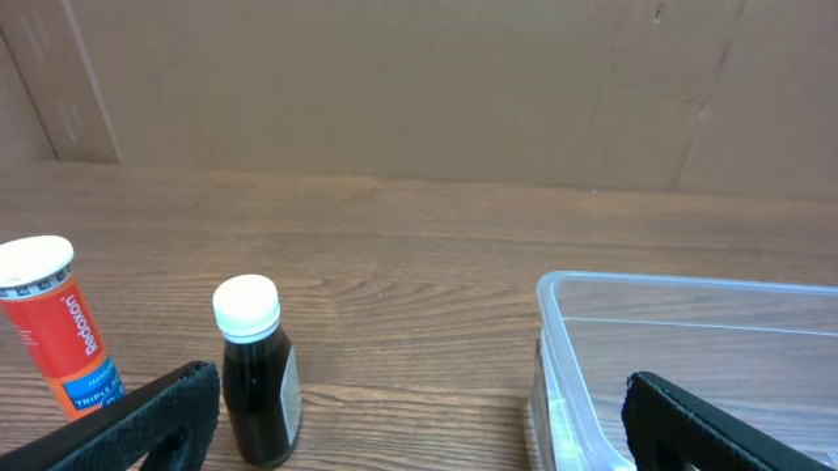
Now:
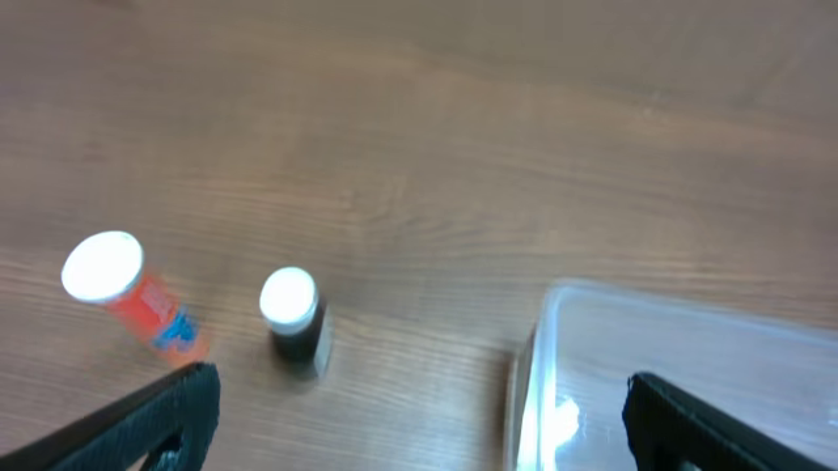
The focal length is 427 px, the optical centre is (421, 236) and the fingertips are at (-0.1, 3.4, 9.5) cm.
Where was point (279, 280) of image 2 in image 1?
[235, 283]
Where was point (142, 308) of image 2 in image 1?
[62, 314]
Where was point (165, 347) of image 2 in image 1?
[86, 402]
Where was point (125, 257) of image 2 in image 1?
[54, 250]
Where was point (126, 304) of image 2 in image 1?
[43, 302]
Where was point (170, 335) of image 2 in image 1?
[94, 383]
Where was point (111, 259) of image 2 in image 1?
[37, 252]
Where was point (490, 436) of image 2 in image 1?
out of view
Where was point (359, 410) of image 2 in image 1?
out of view
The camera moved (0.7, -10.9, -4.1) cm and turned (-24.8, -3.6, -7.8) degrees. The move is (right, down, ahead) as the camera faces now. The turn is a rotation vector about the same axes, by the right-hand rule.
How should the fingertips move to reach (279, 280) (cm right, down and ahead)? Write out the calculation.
In image 1: (235, 283)
Lens distortion: small
With the camera's turn undone = (235, 283) rotated by (24.8, 3.6, 7.8) degrees = (264, 69)
Parallax in y = 69 - 280 = -211 px
Pixels from centre = 69 - 236 = -167 px
Depth = (focal length * move down - pixels from centre * move ahead) / parallax = (427 * (-10.9) - (-167) * (-4.1)) / (-211) = (-4654.3 - 684.7) / (-211) = -5339 / (-211) = 25.3 cm
Right of the camera = (x - centre x) * depth / focal length = (279 - 421) * 25.3 / 427 = -8.4 cm
Down from the camera = (y - centre y) * depth / focal length = (280 - 236) * 25.3 / 427 = 2.6 cm
Offset = (right, down, depth) - fingertips = (-8.4, 2.6, 25.3) - (-0.1, 3.4, 9.5) = (-8.3, -0.8, 15.8) cm
If I closed now, would that point be between the fingertips? no
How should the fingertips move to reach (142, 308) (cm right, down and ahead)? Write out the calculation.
In image 1: (62, 314)
Lens distortion: small
With the camera's turn undone = (62, 314) rotated by (24.8, 3.6, 7.8) degrees = (98, 79)
Parallax in y = 79 - 308 = -229 px
Pixels from centre = 79 - 236 = -157 px
Depth = (focal length * move down - pixels from centre * move ahead) / parallax = (427 * (-10.9) - (-157) * (-4.1)) / (-229) = (-4654.3 - 643.7) / (-229) = -5298 / (-229) = 23.1 cm
Right of the camera ~ -15.3 cm
Down from the camera ~ 3.9 cm
Offset = (right, down, depth) - fingertips = (-15.3, 3.9, 23.1) - (-0.1, 3.4, 9.5) = (-15.2, 0.5, 13.6) cm
If I closed now, would that point be between the fingertips? no
